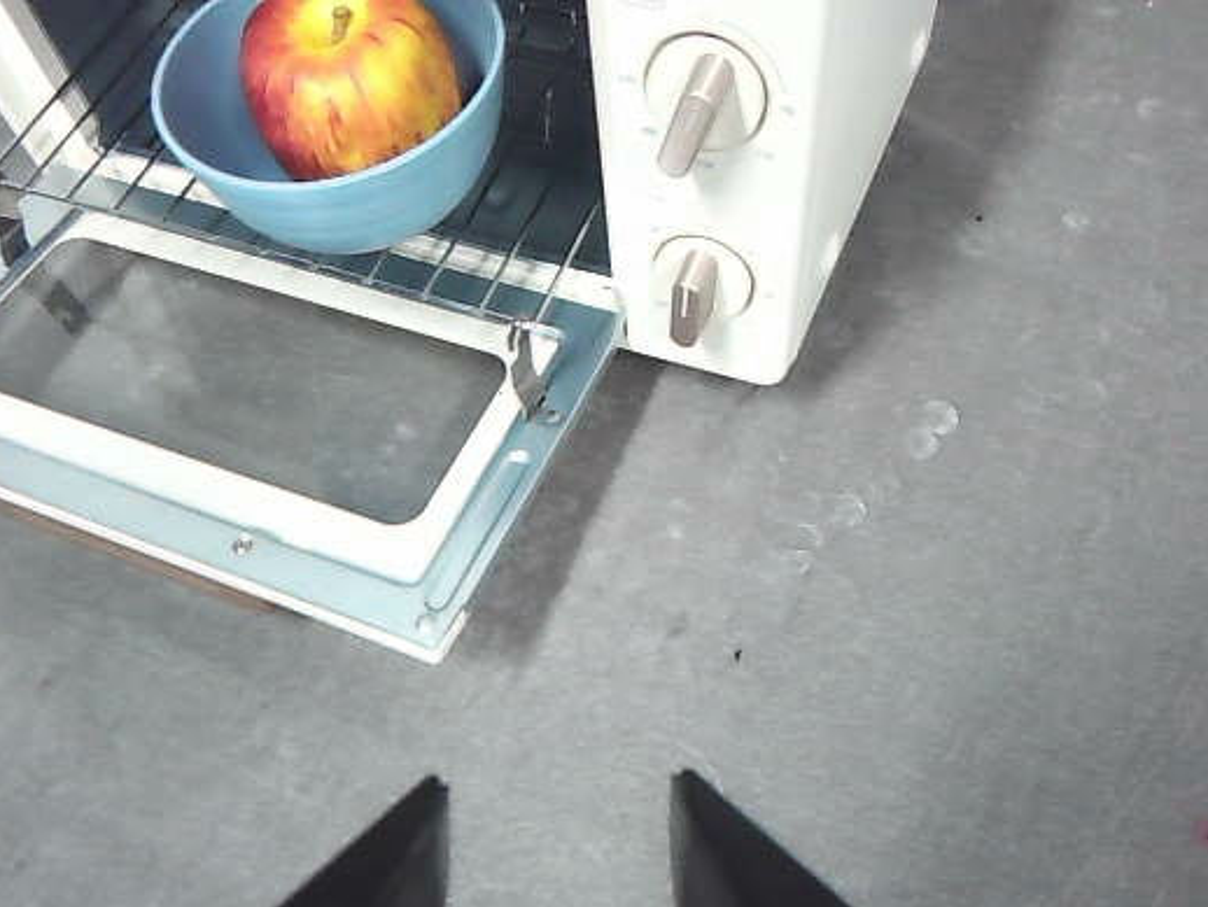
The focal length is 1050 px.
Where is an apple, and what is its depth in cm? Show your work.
Pixel: (346, 80)
Opposite edges: (246, 89), (460, 89)
Apparent span = 460 - 246 = 214 px
True span: about 7.1 cm
Distance from the camera = focal length * true span / apparent span = 1050 * 7.1 / 214 = 34.8 cm
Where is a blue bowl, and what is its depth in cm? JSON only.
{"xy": [362, 211], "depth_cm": 34.1}
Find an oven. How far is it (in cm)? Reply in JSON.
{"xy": [320, 432], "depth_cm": 45.1}
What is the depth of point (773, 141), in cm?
30.6
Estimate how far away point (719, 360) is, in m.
0.401
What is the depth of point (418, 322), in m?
0.432
